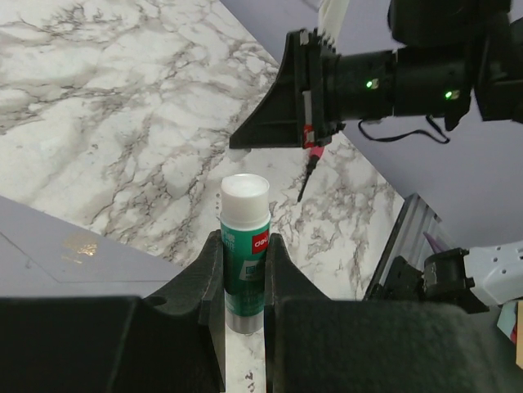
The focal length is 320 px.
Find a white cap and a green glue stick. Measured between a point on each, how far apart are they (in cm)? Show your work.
White cap: at (243, 191), depth ≈ 11.2 cm
Green glue stick: at (246, 214), depth ≈ 11.4 cm
Difference across the image ≈ 0.8 cm
Depth difference = 11.4 - 11.2 = 0.2 cm
Total distance = sqrt(difference across the image^2 + depth difference^2) = sqrt(0.8^2 + 0.2^2) = 0.8 cm
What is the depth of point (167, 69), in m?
0.520
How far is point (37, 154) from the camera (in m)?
0.352
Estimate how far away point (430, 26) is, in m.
0.218
